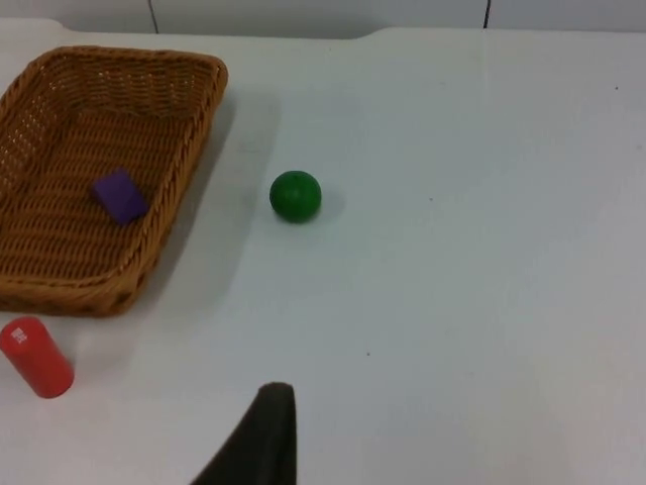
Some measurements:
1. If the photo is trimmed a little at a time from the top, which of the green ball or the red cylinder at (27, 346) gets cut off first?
the green ball
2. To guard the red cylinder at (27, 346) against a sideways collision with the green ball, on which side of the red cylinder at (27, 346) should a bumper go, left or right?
right
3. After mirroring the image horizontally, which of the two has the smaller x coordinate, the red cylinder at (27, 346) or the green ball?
the green ball
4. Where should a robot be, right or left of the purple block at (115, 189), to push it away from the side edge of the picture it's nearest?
left
